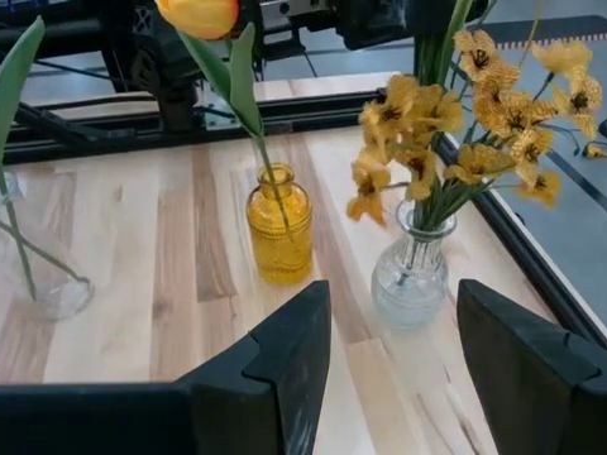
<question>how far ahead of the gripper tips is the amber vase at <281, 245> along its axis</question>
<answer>Approx. 0.275 meters</answer>
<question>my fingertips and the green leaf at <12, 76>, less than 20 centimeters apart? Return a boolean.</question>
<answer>False</answer>
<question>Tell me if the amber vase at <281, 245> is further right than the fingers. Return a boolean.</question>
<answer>False</answer>
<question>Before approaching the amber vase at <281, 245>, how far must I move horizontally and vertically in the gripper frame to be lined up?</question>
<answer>0.084 meters left and 0.100 meters down</answer>
